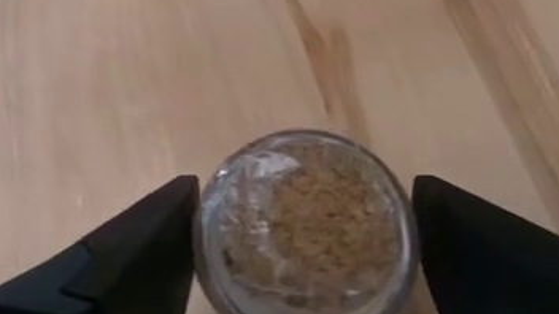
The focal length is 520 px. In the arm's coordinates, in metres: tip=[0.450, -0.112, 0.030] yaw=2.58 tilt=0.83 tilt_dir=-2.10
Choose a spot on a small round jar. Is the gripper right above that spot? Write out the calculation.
Small round jar: pixel (304, 237)
Where the gripper would land: (304, 206)
Offset right in the picture ≈ -0.001 m
Offset up in the picture ≈ -0.011 m
Picture right, in the arm's axes = (cos(yaw), sin(yaw)) = (cos(2.58), sin(2.58)) = (-0.846, 0.533)
Picture up, in the arm's axes = (-sin(yaw), cos(yaw)) = (-0.533, -0.846)
Move = offset right · picture right + offset up · picture up = -0.001 · (-0.846, 0.533) + (-0.011) · (-0.533, -0.846) = (0.007, 0.009) m
Target = tip + move = (0.450, -0.112) + (0.007, 0.009) = (0.457, -0.103) m
Distance to move = √(0.007² + 0.009²) = 0.011 m
Lined up (within 0.02 m)? 0.011 < 0.02, so yes
